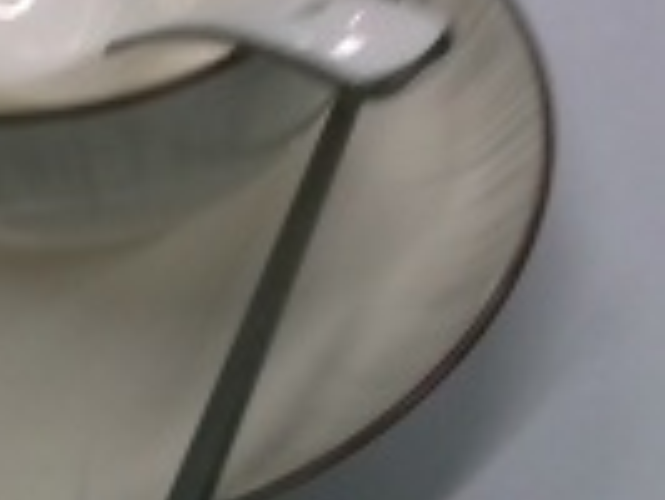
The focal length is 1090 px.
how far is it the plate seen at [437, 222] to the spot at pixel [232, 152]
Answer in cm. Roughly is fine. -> 6 cm
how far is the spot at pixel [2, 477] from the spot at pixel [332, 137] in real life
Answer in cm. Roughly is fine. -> 8 cm
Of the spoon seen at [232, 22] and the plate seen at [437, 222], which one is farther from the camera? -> The plate
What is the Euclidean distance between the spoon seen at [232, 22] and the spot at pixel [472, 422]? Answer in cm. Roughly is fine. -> 9 cm
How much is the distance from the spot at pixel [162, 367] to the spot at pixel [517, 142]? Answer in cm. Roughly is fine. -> 8 cm
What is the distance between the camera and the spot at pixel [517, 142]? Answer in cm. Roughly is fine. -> 21 cm
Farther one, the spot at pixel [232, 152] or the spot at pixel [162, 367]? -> The spot at pixel [162, 367]
